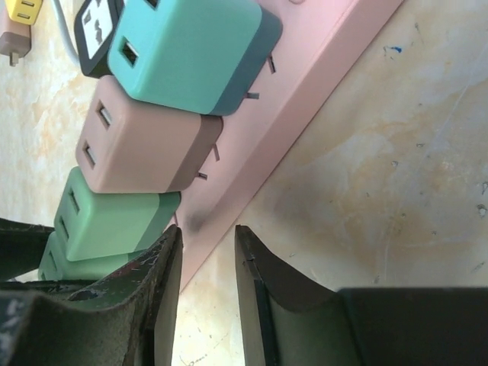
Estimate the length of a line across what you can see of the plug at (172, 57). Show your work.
Real size: about 5.5 cm
Edges: (108, 57), (266, 57)
Size in the image = 266 - 108 = 158 px
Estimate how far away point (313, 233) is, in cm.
14.1
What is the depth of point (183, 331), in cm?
20.6
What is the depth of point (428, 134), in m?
0.110
